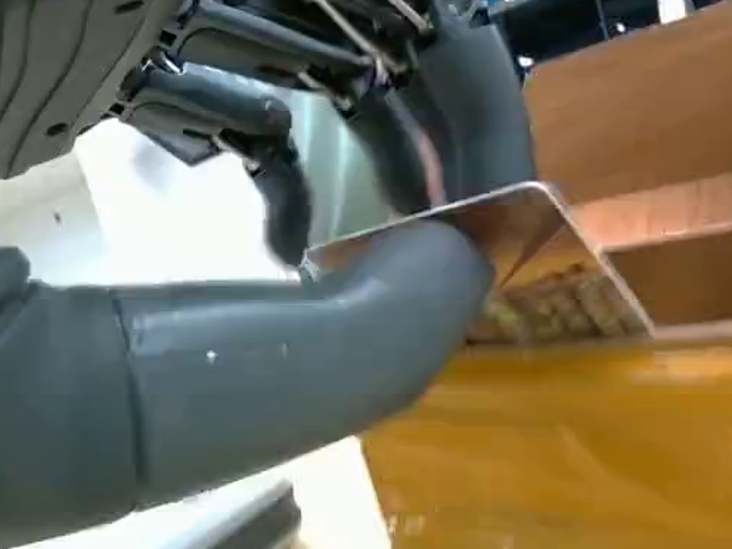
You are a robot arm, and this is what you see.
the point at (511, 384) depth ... 0.128m.
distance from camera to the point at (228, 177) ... 0.684m.
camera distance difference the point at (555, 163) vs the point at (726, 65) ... 0.038m.
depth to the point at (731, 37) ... 0.212m.
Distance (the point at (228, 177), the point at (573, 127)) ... 0.494m.
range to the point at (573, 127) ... 0.246m.
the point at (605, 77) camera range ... 0.235m.
